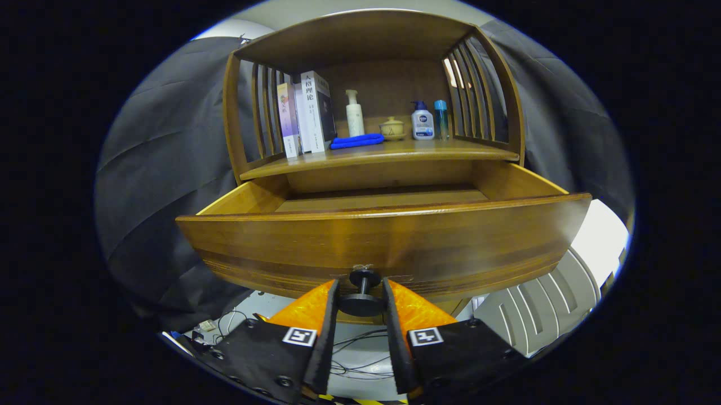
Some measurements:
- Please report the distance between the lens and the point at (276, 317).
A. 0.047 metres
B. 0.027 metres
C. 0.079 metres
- C. 0.079 metres
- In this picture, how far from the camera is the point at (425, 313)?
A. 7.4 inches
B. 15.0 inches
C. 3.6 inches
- C. 3.6 inches
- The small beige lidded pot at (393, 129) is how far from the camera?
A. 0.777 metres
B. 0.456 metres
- B. 0.456 metres
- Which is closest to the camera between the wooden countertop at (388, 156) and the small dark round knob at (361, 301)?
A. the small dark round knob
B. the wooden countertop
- A. the small dark round knob
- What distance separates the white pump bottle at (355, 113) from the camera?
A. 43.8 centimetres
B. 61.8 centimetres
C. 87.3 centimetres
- A. 43.8 centimetres
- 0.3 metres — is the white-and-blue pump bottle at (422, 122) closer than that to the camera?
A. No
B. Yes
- A. No
